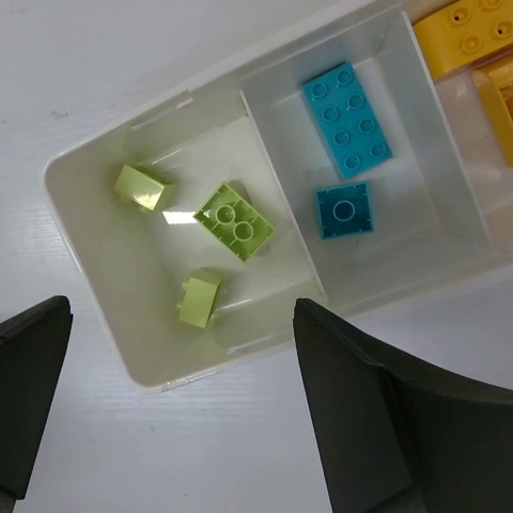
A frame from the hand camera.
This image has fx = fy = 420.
Horizontally in the photo, is the path from the white plastic tray near <241, 130> to the yellow lego near <501, 80> to the right or to the left? -> right
Please say which way the cyan lego near <356, 144> must be moved horizontally for it to be centred in this photo. -> left
Would a 40 cm advance of the gripper push its fingertips past the spot where they're even with the white plastic tray near <241, 130>? -> yes
